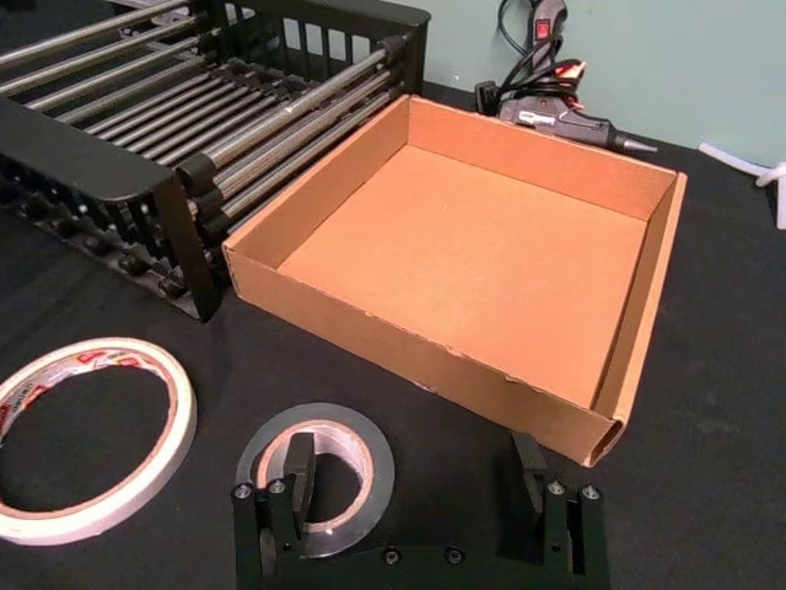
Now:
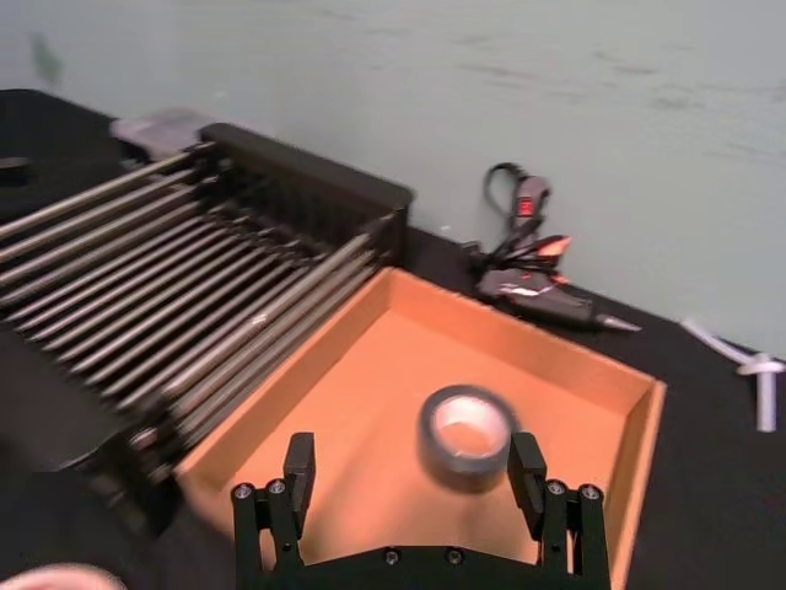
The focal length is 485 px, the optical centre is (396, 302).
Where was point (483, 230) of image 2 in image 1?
[497, 71]
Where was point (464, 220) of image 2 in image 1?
[477, 67]
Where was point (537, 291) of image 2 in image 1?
[554, 117]
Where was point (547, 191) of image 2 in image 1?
[563, 11]
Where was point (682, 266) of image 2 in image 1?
[702, 81]
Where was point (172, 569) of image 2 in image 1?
[225, 344]
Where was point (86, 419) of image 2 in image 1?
[135, 170]
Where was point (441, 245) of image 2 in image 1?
[454, 94]
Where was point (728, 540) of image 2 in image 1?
[748, 308]
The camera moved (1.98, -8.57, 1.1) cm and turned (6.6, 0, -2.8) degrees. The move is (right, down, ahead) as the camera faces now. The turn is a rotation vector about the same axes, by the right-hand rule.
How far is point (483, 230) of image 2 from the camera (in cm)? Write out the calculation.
In image 1: (497, 71)
Lens distortion: small
Corrected for the turn = (497, 71) rotated by (-6.6, 0, 2.8) degrees = (502, 141)
Shift in y = 141 − 230 = -89 px
Pixels from centre = 141 − 302 = -161 px
Depth = (focal length × move down − pixels from centre × move ahead) / shift = (485 × (-8.57) − (-161) × 1.1) / (-89) = (-4156.45 − (-177.1)) / (-89) = -3979.35 / (-89) = 44.7 cm
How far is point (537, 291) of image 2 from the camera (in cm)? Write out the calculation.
In image 1: (554, 117)
Lens distortion: small
Corrected for the turn = (554, 117) rotated by (-6.6, 0, 2.8) degrees = (556, 186)
Shift in y = 186 − 291 = -105 px
Pixels from centre = 186 − 302 = -116 px
Depth = (focal length × move down − pixels from centre × move ahead) / shift = (485 × (-8.57) − (-116) × 1.1) / (-105) = (-4156.45 − (-127.6)) / (-105) = -4028.85 / (-105) = 38.4 cm
